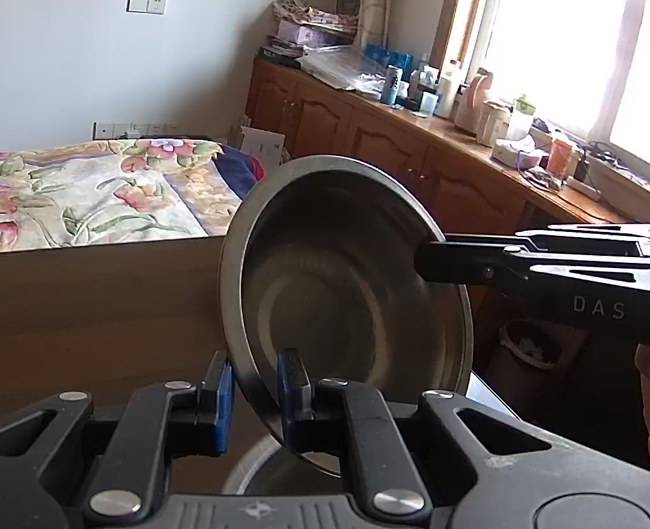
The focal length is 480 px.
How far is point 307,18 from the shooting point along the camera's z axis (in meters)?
1.895

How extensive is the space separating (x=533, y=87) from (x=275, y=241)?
179.7 cm

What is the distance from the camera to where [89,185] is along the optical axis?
3.548 feet

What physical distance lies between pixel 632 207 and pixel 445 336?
1450 mm

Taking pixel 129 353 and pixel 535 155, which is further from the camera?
pixel 535 155

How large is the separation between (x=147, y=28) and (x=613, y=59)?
1869 millimetres

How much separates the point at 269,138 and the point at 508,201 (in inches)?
46.42

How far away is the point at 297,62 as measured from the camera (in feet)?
6.461

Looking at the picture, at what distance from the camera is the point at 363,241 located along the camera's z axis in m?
0.215

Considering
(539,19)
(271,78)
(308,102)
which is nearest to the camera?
(539,19)

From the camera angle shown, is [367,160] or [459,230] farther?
[367,160]

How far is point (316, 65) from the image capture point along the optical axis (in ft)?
5.987

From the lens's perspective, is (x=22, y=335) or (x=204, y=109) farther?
(x=204, y=109)

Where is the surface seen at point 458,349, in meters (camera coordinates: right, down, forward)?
(0.060, 0.038, 0.207)

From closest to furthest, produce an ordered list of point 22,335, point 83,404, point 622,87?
point 83,404, point 22,335, point 622,87

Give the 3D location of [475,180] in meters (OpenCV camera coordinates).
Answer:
(0.447, -0.240, 1.344)

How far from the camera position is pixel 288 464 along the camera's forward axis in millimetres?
222

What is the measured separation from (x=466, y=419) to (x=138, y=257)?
0.409 meters

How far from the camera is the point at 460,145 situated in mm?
1411

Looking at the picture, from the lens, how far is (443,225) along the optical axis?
1456 mm

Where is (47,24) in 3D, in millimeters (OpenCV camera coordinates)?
(-1097, -980, 1520)

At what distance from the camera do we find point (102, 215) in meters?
0.986

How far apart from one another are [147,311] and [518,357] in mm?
1328
